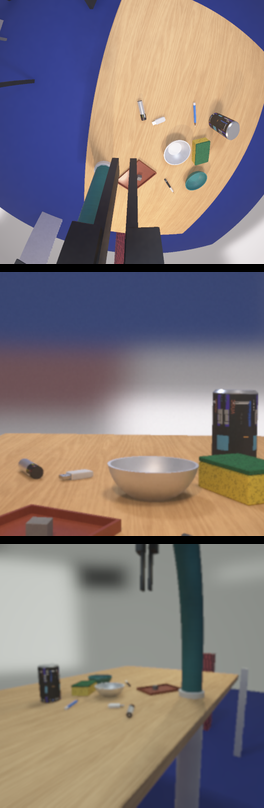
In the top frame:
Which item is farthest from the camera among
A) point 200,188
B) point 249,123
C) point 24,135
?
point 24,135

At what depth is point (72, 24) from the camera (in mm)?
986

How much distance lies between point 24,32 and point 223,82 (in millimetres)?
2149

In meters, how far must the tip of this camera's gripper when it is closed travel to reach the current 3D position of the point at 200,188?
0.633

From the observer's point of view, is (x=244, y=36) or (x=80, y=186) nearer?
(x=244, y=36)

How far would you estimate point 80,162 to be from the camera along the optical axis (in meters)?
1.597

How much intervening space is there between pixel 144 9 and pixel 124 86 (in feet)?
0.960

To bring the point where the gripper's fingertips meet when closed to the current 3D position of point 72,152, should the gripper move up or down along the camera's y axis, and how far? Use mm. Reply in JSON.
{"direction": "down", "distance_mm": 226}

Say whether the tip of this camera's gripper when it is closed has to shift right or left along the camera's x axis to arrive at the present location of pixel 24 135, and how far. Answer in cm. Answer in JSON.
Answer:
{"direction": "left", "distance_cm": 156.3}

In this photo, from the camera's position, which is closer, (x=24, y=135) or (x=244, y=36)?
(x=244, y=36)

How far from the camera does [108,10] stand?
0.944 metres

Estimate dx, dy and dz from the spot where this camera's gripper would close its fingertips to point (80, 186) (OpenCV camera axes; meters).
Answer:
(-0.764, 0.779, 1.616)

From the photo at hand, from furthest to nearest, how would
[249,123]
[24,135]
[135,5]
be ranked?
[24,135] → [249,123] → [135,5]

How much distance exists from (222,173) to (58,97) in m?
1.625

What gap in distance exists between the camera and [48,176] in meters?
1.709

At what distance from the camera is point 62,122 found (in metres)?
1.394

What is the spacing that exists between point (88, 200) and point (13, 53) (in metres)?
2.092

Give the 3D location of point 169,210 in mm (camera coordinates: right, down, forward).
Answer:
(219, 453, 638)

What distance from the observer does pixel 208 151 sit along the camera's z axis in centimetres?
45.1

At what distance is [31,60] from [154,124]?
1689 mm

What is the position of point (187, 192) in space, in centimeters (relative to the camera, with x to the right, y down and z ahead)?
(28.7, 31.4, 58.5)

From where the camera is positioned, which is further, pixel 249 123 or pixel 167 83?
pixel 249 123

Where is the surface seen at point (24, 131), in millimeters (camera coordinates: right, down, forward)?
(-1534, -10, 1428)

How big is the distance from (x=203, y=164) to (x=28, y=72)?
6.382ft

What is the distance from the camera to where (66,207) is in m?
1.995

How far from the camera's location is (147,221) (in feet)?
2.228

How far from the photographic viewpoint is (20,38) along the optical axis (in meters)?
0.951
